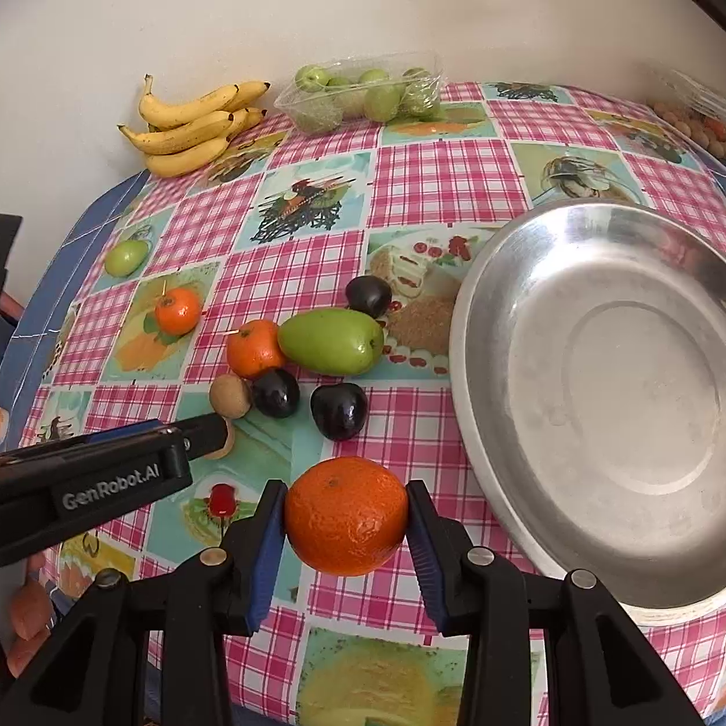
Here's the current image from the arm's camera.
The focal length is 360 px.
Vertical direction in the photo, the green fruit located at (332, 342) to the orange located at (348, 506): down.
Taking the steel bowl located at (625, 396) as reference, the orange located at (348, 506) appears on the left side in the photo.
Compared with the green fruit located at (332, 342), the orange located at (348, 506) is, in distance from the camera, closer.
